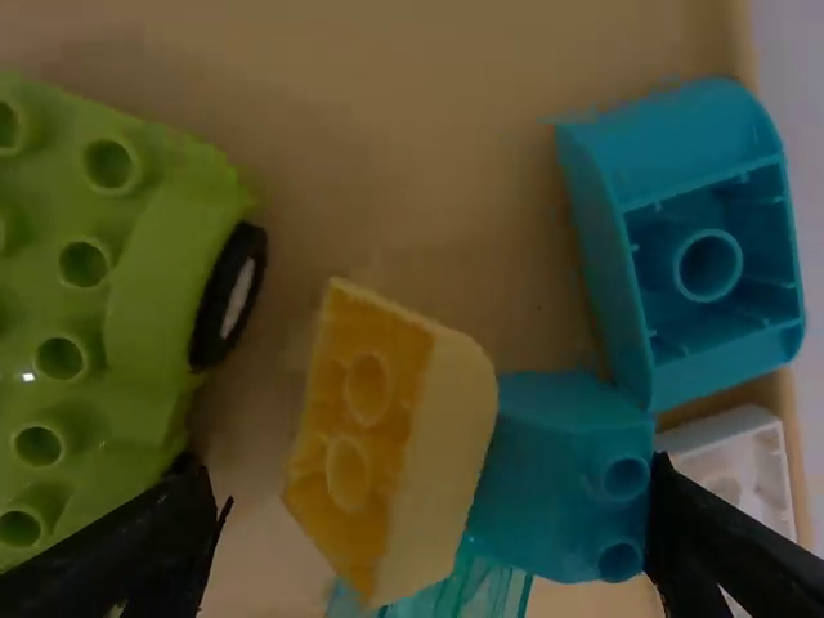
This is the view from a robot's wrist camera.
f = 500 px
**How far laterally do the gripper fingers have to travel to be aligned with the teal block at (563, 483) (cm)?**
The TCP must translate sideways to align with the teal block at (563, 483), by 2.5 centimeters to the right.

